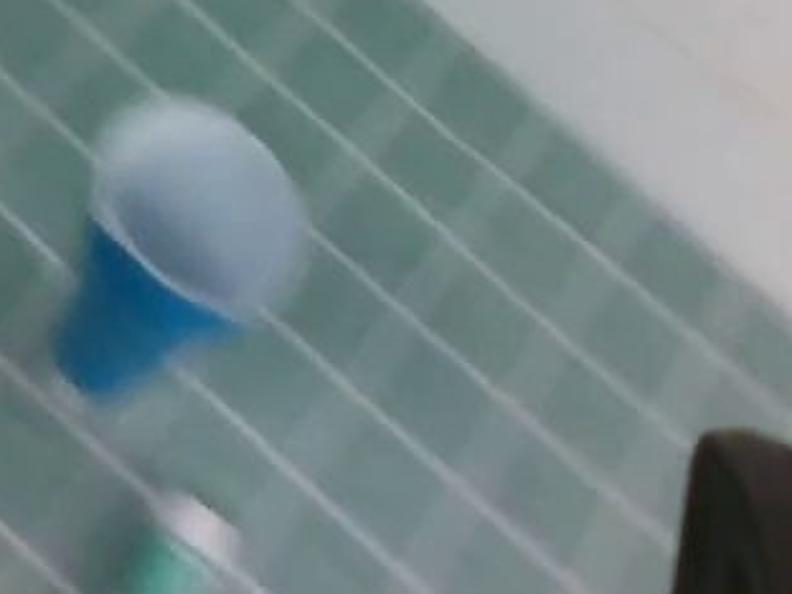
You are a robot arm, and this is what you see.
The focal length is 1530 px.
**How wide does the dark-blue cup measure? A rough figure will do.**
About 5 cm.

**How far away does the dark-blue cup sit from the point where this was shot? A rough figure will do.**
It's about 41 cm away.

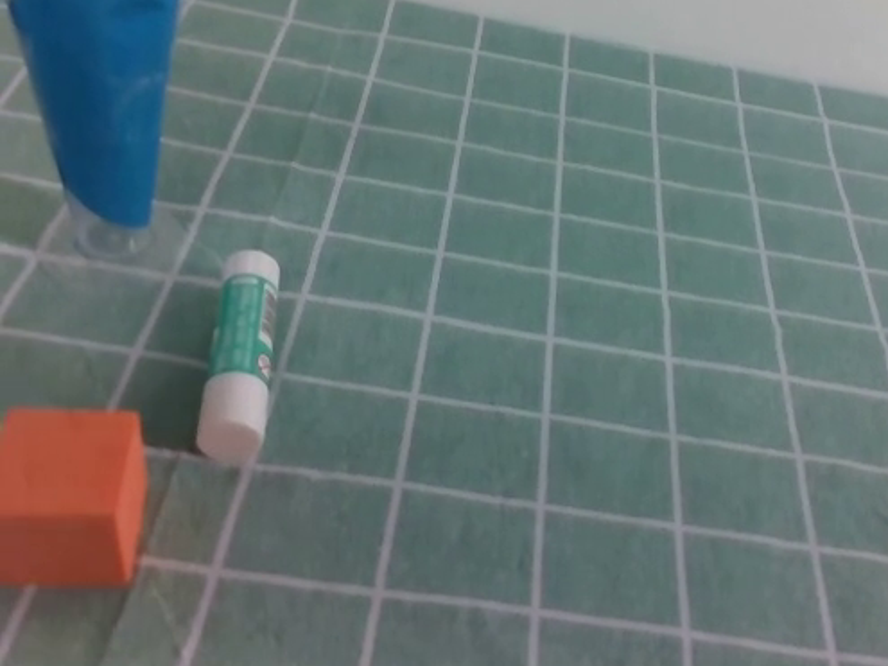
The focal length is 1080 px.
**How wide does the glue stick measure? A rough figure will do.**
About 2 cm.

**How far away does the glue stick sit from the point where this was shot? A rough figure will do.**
It's about 35 cm away.

